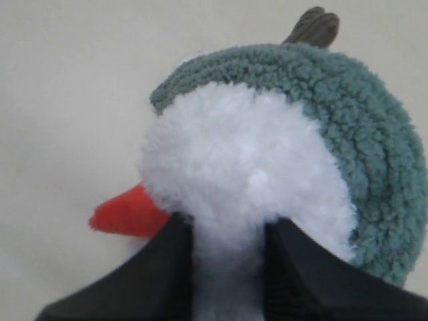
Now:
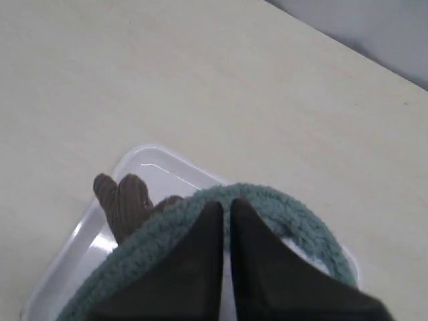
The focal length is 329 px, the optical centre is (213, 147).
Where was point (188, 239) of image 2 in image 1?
on the gripper
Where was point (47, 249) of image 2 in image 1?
[13, 101]
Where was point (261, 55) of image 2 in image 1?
out of view
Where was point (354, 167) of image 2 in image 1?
[385, 62]
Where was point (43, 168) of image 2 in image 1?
[16, 19]
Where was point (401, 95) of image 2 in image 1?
out of view
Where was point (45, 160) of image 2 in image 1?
[19, 11]
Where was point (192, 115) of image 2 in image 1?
out of view
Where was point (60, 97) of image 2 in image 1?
out of view
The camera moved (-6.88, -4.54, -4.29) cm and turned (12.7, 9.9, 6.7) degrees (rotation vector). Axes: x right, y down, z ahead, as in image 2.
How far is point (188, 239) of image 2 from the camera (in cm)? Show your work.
Match in image 1: it moves with the camera, so can't triangulate
Estimated depth ~ 8.7 cm
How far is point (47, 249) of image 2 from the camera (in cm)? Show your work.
Match in image 1: (13, 101)
Lens distortion: small
With the camera's turn undone = (13, 101) rotated by (-12.7, -9.9, -6.7) degrees = (-76, 204)
Shift in x = -76 - 47 = -123 px
Pixels from centre = -76 - 213 = -289 px
Depth = (focal length * move right - pixels from centre * move ahead) / shift = (329 * (-6.88) - (-289) * (-4.29)) / (-123) = (-2263.52 - 1239.81) / (-123) = -3503.33 / (-123) = 28.5 cm
